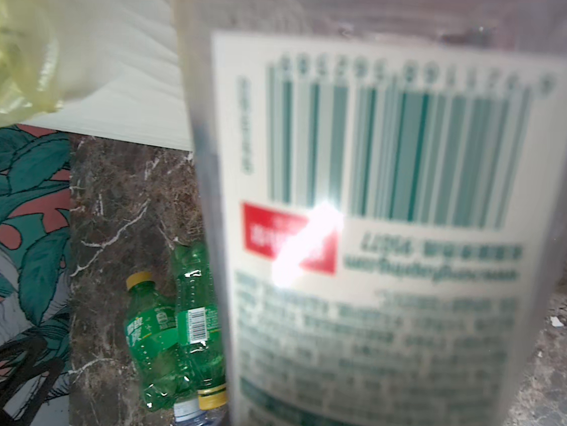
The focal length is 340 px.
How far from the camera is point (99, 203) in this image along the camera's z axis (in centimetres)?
67.7

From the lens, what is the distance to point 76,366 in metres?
0.689

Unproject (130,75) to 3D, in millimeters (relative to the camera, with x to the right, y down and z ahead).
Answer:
(-93, -81, 234)

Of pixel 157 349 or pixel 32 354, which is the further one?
pixel 157 349

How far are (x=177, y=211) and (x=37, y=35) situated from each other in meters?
0.341

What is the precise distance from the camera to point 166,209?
531mm

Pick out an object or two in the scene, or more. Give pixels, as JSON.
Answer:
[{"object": "clear white-labelled bottle", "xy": [393, 203]}]

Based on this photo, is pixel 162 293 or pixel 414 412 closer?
pixel 414 412

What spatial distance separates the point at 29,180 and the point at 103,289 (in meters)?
0.299

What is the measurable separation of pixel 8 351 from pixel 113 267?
26.0 centimetres

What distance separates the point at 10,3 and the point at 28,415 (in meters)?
0.420

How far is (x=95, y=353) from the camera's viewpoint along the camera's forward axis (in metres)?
0.645

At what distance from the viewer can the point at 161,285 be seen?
1.731 feet

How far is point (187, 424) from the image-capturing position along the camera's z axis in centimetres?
40.4

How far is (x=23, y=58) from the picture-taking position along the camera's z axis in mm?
184

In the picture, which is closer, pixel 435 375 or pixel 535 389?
pixel 435 375

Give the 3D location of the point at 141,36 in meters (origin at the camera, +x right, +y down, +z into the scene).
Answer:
(-0.081, -0.099, 0.220)

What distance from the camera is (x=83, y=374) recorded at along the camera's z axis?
0.668 metres
